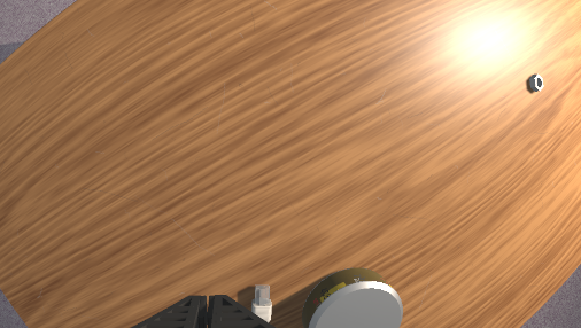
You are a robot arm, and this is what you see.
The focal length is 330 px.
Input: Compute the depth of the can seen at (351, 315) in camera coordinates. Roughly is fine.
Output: About 24 cm.
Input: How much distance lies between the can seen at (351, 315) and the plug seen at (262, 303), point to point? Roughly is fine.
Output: About 7 cm.
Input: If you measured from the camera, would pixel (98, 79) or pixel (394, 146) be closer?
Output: Pixel (98, 79).
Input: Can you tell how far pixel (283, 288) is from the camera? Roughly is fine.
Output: About 27 cm.
